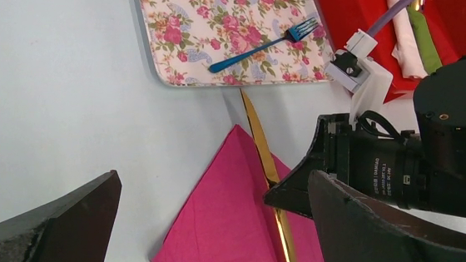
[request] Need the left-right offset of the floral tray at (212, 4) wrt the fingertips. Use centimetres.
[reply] 0.3 left
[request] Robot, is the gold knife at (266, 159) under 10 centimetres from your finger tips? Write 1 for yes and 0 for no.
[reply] 0
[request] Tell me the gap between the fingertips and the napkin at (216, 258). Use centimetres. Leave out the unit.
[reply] 20.9
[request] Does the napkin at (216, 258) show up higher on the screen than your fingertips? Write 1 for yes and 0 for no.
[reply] 0
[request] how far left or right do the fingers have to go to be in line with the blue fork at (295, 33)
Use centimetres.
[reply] 12.3 right
